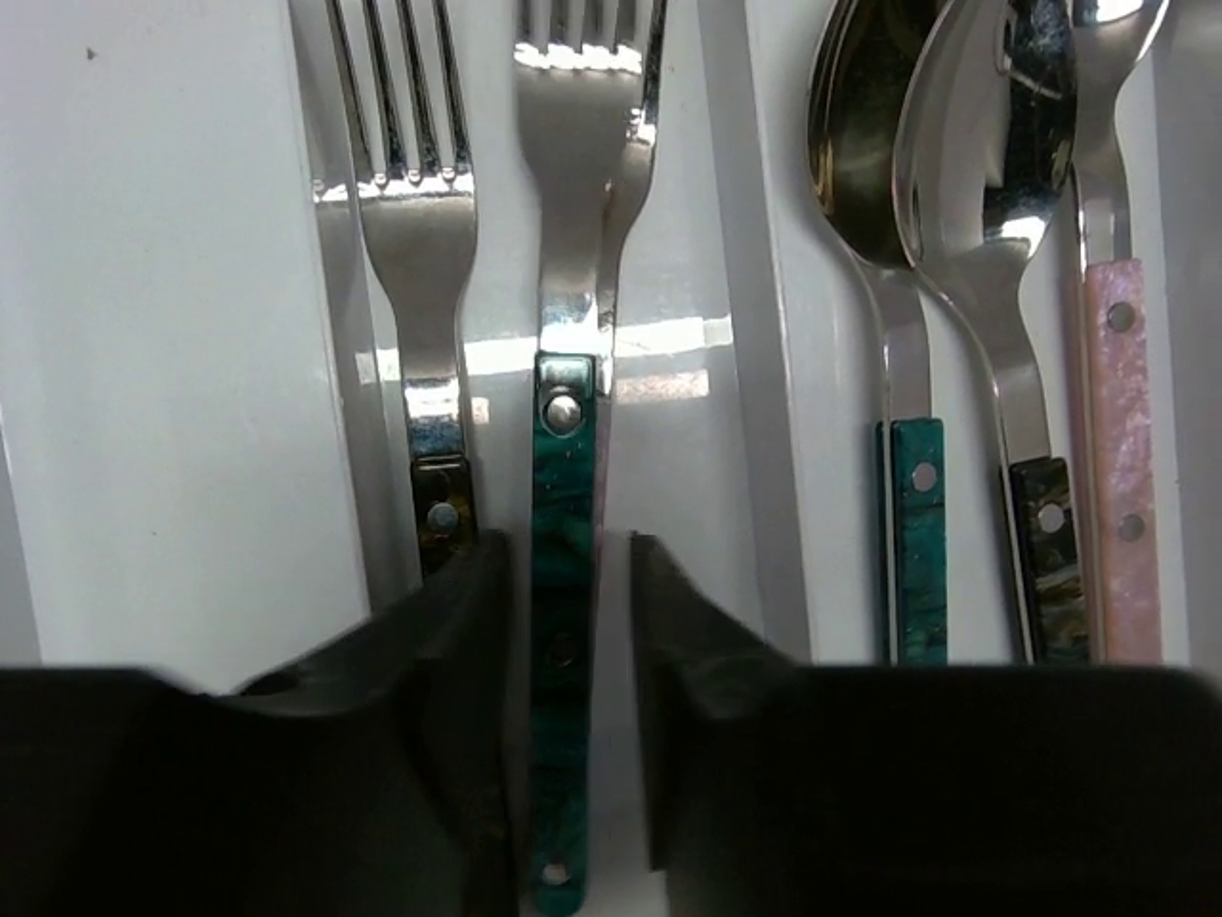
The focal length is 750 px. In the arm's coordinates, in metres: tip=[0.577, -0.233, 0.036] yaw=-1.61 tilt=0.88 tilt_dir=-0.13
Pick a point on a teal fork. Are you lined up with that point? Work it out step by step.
Teal fork: at (566, 478)
Where the gripper would land, going straight down: (568, 546)
Gap right in the picture: about -0.001 m
Gap up in the picture: about 0.014 m
Picture right, in the arm's axes = (cos(yaw), sin(yaw)) = (cos(-1.61), sin(-1.61)) = (-0.039, -0.999)
Picture up, in the arm's axes = (-sin(yaw), cos(yaw)) = (0.999, -0.039)
Move = gap right * picture right + gap up * picture up = -0.001 * (-0.039, -0.999) + 0.014 * (0.999, -0.039) = (0.014, 0.000) m
Goal = tip + move = (0.577, -0.233) + (0.014, 0.000) = (0.591, -0.233) m
Length of the move = sqrt(0.014^2 + 0.000^2) = 0.014 m
Lined up (within 0.02 m)? 0.014 < 0.02, so yes
